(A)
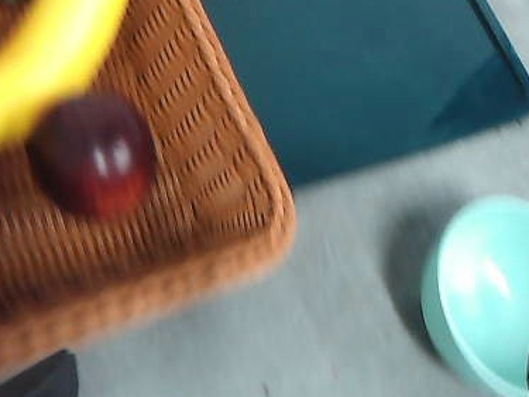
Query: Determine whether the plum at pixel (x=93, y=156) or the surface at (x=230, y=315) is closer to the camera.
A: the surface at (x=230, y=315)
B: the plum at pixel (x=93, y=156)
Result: B: the plum at pixel (x=93, y=156)
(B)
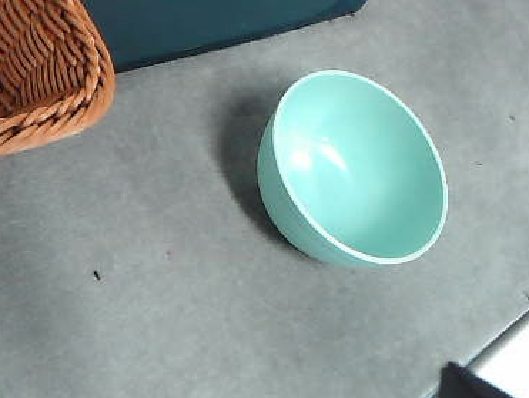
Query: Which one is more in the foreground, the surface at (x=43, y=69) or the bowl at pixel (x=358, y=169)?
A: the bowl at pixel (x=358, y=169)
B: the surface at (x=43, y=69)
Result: B: the surface at (x=43, y=69)
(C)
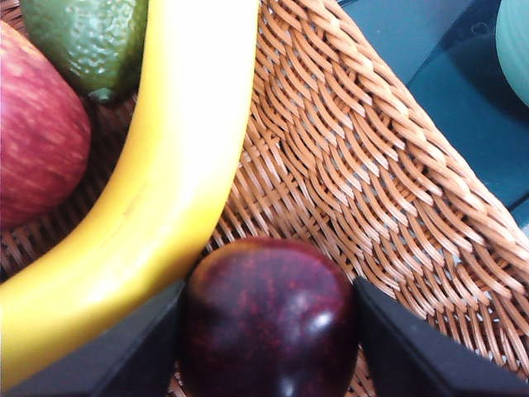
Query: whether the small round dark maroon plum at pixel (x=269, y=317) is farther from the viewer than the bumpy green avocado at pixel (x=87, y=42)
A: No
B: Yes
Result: A: No
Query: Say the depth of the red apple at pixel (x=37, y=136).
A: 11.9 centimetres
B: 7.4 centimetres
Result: A: 11.9 centimetres
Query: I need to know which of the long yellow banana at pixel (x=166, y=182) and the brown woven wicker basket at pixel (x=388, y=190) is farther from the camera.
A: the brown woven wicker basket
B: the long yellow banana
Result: A: the brown woven wicker basket
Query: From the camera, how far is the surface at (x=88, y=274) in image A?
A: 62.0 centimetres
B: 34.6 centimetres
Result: B: 34.6 centimetres
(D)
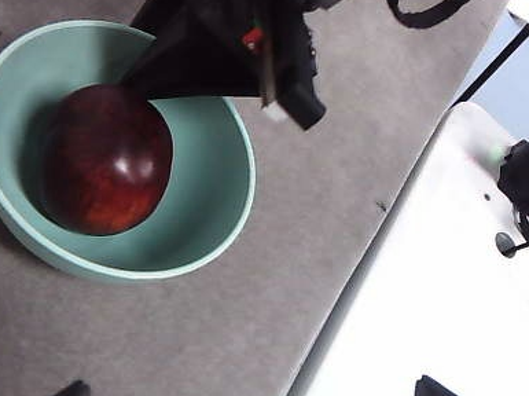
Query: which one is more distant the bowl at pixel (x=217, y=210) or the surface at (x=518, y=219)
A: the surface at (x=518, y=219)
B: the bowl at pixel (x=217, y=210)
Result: A: the surface at (x=518, y=219)
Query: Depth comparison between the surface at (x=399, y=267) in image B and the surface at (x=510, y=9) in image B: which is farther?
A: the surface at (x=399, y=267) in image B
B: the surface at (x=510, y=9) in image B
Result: B: the surface at (x=510, y=9) in image B
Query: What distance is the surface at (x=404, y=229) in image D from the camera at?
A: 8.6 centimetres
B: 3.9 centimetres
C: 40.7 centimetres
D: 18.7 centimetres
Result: C: 40.7 centimetres
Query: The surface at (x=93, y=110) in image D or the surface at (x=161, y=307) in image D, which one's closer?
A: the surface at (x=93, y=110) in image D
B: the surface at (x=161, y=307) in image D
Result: A: the surface at (x=93, y=110) in image D
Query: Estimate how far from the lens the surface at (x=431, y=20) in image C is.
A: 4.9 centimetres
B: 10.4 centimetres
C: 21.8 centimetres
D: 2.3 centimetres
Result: C: 21.8 centimetres
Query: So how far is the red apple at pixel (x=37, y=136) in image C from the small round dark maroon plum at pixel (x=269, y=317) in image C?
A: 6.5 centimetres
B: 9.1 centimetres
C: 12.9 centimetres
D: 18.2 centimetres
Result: B: 9.1 centimetres
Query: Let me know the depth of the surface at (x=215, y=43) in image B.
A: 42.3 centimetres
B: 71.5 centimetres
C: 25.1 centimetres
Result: A: 42.3 centimetres
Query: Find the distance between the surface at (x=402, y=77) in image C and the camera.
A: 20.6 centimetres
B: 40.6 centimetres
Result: A: 20.6 centimetres
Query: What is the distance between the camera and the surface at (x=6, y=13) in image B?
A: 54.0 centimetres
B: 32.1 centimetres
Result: B: 32.1 centimetres
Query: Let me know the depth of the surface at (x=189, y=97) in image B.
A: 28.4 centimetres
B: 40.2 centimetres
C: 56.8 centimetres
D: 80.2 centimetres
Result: B: 40.2 centimetres
